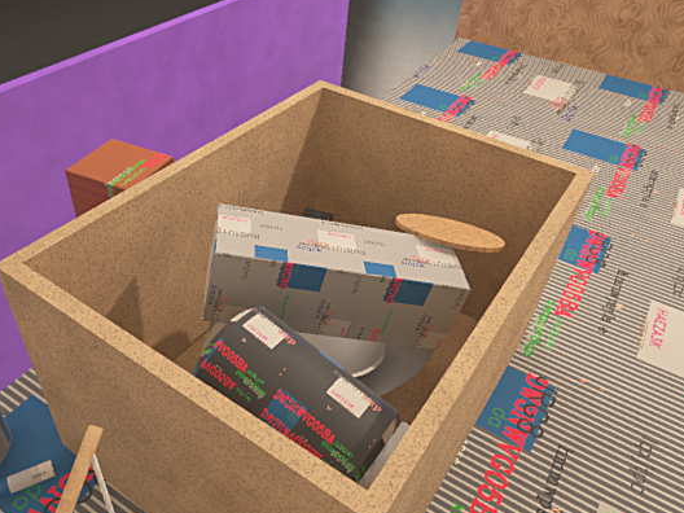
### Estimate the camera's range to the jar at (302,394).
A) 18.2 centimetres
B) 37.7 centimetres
B

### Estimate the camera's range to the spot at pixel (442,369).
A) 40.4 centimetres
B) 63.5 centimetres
B

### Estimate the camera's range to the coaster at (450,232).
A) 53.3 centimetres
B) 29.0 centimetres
A

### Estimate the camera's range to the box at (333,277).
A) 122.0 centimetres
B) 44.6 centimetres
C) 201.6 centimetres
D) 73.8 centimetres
B

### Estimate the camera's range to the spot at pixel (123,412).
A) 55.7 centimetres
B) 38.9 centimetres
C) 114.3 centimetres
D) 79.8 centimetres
B

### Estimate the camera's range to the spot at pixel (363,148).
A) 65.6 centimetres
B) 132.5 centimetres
A

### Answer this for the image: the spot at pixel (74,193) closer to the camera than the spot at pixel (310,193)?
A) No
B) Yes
B

